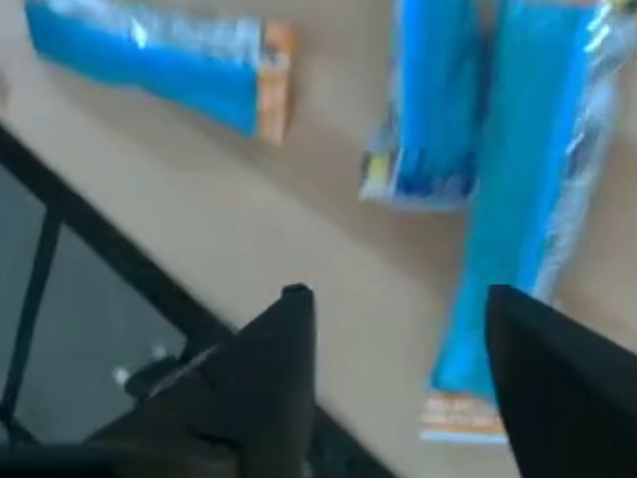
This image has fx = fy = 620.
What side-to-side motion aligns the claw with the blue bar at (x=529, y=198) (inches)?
My estimate is 1.3 in right.
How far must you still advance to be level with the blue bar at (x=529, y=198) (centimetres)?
Roughly 5.1 cm.
